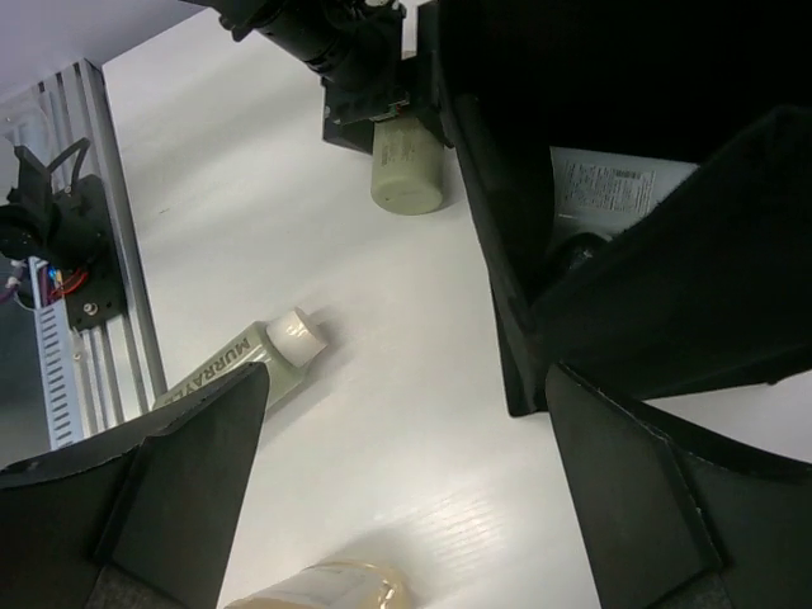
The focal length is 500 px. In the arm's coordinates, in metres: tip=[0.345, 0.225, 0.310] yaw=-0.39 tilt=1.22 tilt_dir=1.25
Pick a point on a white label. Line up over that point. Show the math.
White label: at (336, 586)
Going straight down, the gripper lands at: (482, 445)
Error right in the picture ≈ -0.100 m
Error up in the picture ≈ -0.097 m
Picture right, in the arm's axes = (cos(yaw), sin(yaw)) = (cos(-0.39), sin(-0.39)) = (0.925, -0.380)
Picture up, in the arm's axes = (-sin(yaw), cos(yaw)) = (0.380, 0.925)
Move = error right * picture right + error up * picture up = -0.100 * (0.925, -0.380) + (-0.097) * (0.380, 0.925) = (-0.129, -0.052) m
Goal = tip + move = (0.345, 0.225) + (-0.129, -0.052) = (0.216, 0.173) m
Length of the move = sqrt((-0.129)^2 + (-0.052)^2) = 0.139 m
Lined up before moving (within 0.02 m)? 0.139 >= 0.02, so no
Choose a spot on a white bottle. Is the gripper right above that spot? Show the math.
White bottle: at (286, 343)
Going straight down, the gripper lands at: (482, 445)
Error right in the picture ≈ -0.161 m
Error up in the picture ≈ 0.087 m
Picture right, in the arm's axes = (cos(yaw), sin(yaw)) = (cos(-0.39), sin(-0.39)) = (0.925, -0.380)
Picture up, in the arm's axes = (-sin(yaw), cos(yaw)) = (0.380, 0.925)
Move = error right * picture right + error up * picture up = -0.161 * (0.925, -0.380) + 0.087 * (0.380, 0.925) = (-0.116, 0.142) m
Goal = tip + move = (0.345, 0.225) + (-0.116, 0.142) = (0.229, 0.367) m
Length of the move = sqrt((-0.116)^2 + 0.142^2) = 0.183 m
Lined up (within 0.02 m)? 0.183 >= 0.02, so no
